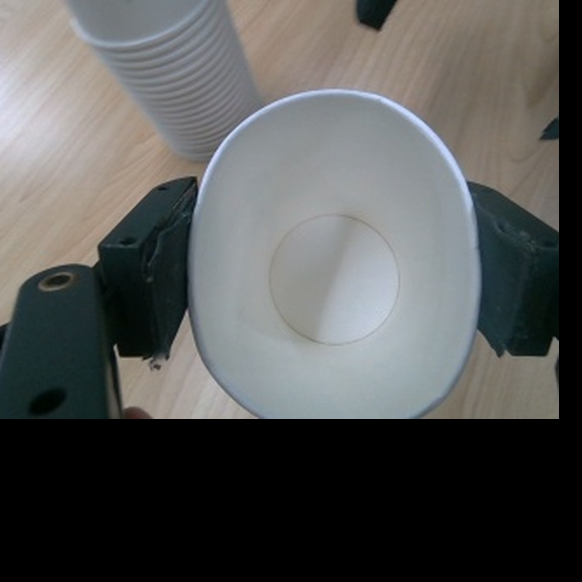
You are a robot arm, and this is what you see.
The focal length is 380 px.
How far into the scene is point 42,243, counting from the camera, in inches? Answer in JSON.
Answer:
{"answer_in": 9.9}
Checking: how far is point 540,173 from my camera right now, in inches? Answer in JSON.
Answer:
{"answer_in": 8.2}
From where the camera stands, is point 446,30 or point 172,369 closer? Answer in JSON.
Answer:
{"answer": "point 172,369"}
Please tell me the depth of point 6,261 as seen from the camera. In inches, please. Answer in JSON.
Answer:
{"answer_in": 9.9}
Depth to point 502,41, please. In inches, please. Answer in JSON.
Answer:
{"answer_in": 9.9}
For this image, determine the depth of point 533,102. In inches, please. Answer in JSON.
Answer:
{"answer_in": 9.0}
